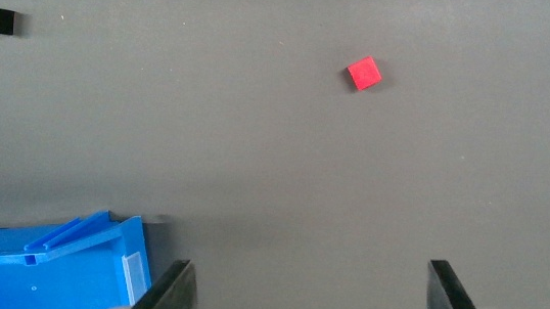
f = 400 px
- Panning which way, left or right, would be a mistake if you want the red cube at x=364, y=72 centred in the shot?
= left
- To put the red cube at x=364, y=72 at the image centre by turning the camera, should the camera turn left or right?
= right
